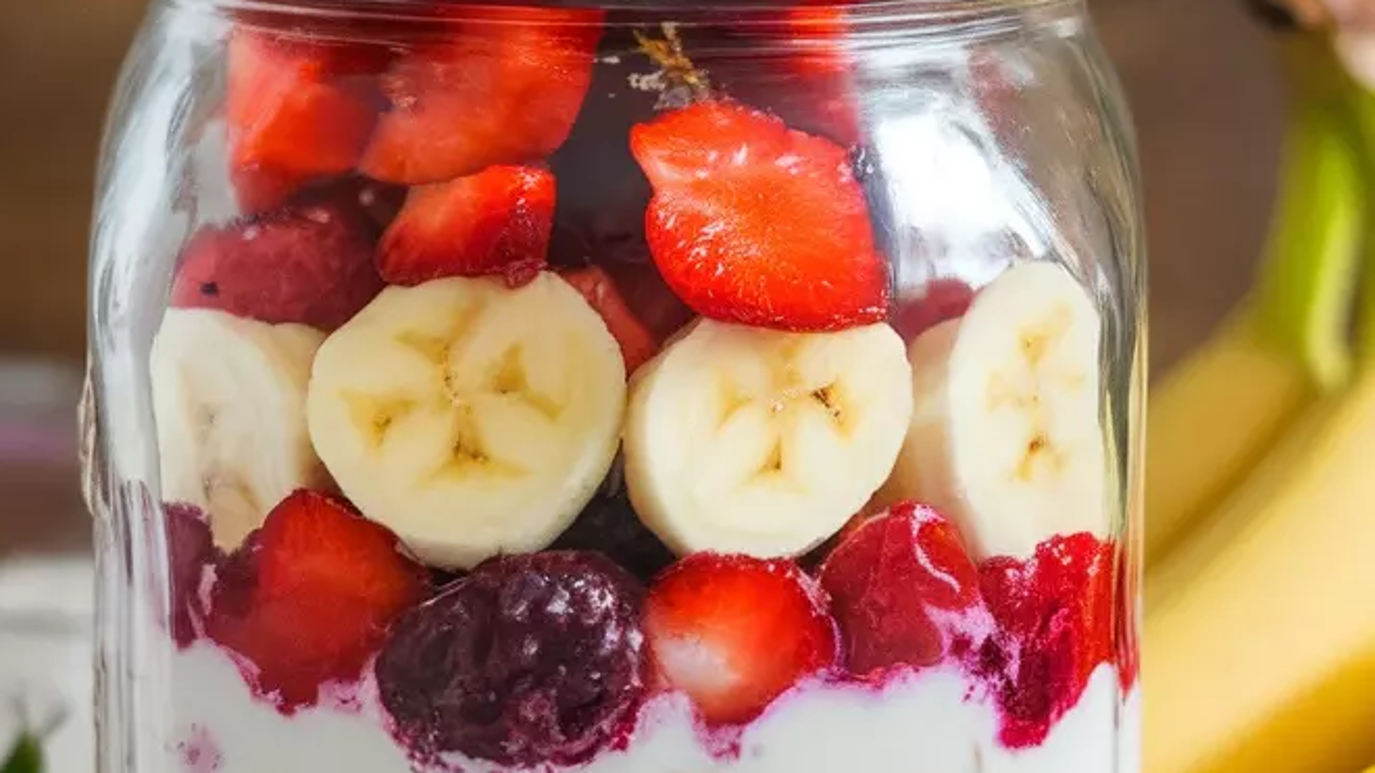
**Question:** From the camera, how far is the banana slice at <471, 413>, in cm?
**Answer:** 38.9 centimeters.

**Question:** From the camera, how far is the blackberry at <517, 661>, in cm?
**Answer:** 38.7 centimeters.

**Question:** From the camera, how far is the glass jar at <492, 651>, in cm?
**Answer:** 38.7 centimeters.

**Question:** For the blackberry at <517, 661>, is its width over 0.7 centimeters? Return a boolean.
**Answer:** True

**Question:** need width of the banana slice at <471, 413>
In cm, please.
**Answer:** 2.6 centimeters.

